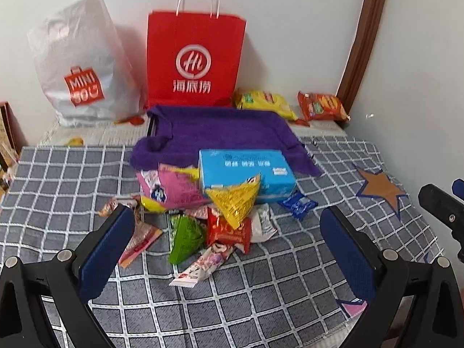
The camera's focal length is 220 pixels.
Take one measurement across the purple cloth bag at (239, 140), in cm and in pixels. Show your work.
Physical size ≈ 33.6 cm
Endpoints: (146, 137), (301, 143)
Size in the image = √((301 - 146)² + (143 - 137)²) = 155 px
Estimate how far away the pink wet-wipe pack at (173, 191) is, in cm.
32.1
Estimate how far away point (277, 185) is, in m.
0.35
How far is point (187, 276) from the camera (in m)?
0.22
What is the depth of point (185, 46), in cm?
48.0
